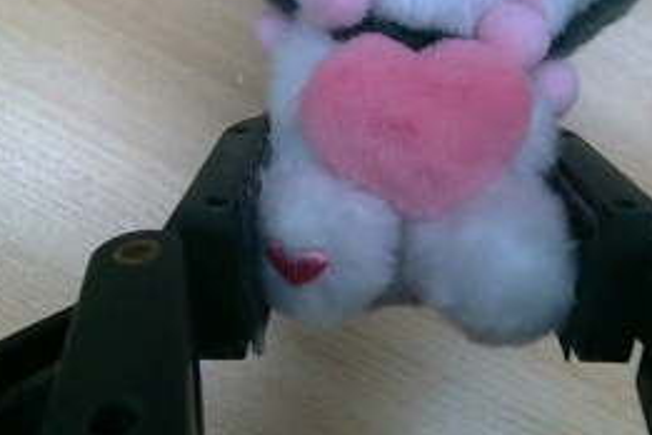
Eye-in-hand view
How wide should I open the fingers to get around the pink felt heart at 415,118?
about 2.5 centimetres
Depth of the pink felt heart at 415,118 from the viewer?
about 6.1 centimetres
